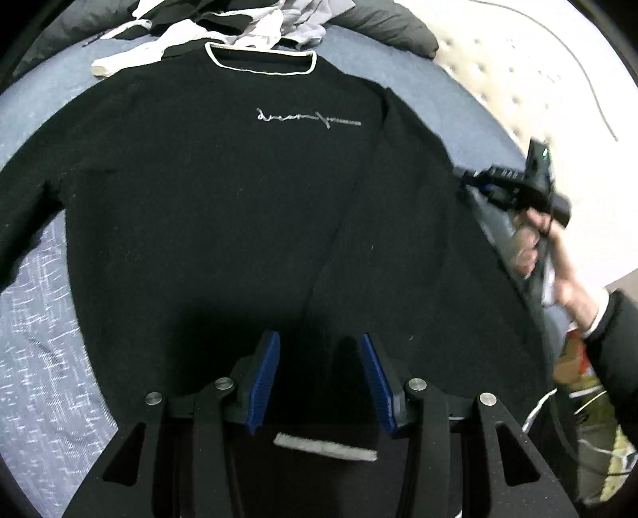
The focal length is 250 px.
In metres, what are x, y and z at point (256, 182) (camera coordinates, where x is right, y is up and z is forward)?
(-0.046, 0.064, 0.164)

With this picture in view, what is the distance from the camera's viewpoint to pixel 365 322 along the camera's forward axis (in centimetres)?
15.8

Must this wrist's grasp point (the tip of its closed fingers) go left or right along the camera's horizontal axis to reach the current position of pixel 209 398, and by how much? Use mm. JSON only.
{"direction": "left", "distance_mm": 36}

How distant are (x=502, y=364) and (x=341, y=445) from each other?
0.654 ft

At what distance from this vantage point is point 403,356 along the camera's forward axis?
161 millimetres

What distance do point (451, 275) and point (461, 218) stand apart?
9.8 cm

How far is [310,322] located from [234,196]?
3.79 inches

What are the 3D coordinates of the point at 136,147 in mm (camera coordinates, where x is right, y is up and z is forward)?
(-139, 94, 129)

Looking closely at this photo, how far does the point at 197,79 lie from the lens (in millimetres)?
182

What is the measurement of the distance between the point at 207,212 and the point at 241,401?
11.7cm

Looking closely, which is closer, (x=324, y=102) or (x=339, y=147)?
(x=339, y=147)

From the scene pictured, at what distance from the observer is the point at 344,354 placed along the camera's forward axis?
0.475 feet

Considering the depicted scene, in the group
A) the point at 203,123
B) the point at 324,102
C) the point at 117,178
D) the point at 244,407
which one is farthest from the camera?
the point at 324,102

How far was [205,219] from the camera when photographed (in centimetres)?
13.9

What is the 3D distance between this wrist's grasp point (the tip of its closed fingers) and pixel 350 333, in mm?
29

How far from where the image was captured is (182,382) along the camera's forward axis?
10.4 centimetres

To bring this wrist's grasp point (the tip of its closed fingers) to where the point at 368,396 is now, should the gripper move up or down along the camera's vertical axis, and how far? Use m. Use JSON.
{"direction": "down", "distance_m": 0.044}

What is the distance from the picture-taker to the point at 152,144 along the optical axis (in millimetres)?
136

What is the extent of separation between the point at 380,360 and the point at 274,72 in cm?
34.3

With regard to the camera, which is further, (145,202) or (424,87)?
(424,87)

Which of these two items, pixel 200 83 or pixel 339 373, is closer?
pixel 339 373

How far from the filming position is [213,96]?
180mm

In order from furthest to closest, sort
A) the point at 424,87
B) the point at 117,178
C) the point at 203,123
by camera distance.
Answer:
the point at 424,87 > the point at 203,123 > the point at 117,178

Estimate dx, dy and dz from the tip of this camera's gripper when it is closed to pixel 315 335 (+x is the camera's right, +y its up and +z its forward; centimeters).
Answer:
(-0.2, -0.4, 1.2)

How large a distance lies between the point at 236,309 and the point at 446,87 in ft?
3.101

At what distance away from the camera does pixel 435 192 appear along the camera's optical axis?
0.253 metres

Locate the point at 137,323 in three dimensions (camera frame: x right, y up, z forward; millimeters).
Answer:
(-99, -28, 104)
